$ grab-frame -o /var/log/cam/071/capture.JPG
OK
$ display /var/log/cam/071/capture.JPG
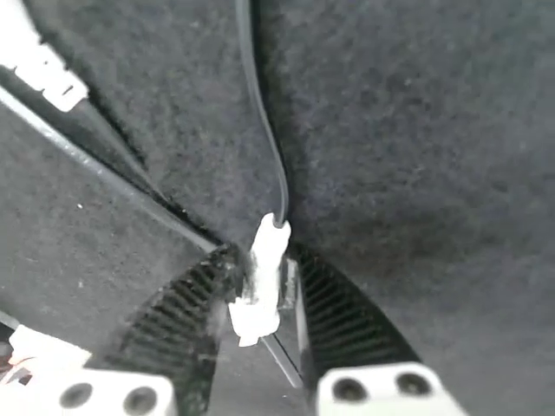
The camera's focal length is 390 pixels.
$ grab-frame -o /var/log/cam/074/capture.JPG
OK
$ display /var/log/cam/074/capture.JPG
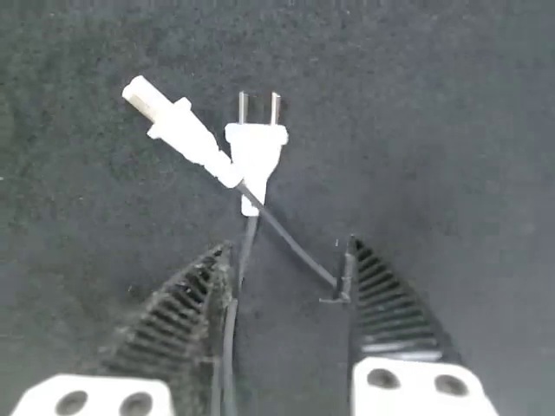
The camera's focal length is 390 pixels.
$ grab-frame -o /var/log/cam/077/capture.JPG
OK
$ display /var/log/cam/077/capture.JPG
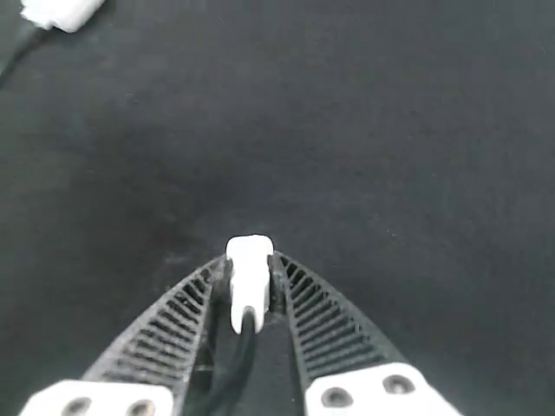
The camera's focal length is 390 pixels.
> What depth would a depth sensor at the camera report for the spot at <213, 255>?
20 cm
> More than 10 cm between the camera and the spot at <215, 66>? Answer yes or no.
yes
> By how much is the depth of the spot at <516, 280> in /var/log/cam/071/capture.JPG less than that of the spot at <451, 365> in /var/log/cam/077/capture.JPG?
9 cm
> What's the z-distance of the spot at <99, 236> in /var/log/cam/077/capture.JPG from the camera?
20 cm
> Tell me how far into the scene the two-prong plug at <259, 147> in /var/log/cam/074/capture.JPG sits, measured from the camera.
17 cm
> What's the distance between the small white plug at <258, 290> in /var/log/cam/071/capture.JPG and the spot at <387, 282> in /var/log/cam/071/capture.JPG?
4 cm
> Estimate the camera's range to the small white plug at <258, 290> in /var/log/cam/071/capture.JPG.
12 cm
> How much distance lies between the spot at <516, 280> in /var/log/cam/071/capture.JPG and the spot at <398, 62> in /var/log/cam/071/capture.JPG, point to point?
7 cm
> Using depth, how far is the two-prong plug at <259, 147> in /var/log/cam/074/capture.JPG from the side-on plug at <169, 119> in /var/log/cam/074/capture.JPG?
4 cm
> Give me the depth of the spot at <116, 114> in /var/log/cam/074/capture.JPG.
16 cm
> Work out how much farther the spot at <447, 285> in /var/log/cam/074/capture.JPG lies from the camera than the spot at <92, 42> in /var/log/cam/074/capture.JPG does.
7 cm
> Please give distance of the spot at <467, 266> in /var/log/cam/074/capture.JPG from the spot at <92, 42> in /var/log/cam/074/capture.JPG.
21 cm
